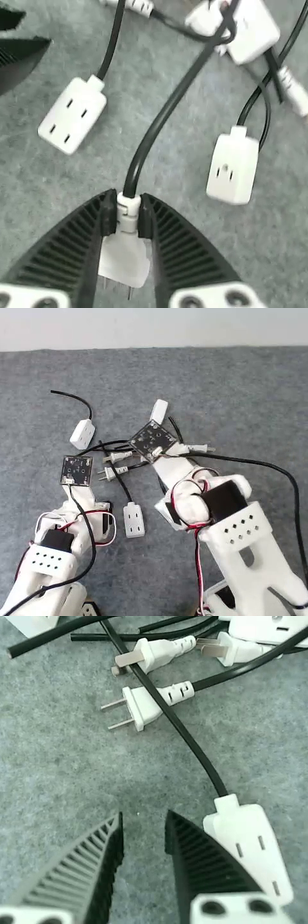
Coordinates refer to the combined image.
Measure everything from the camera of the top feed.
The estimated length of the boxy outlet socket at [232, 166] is 6.1cm.
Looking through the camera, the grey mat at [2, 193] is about 23.0cm away.
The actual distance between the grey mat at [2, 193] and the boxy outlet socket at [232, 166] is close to 18.0cm.
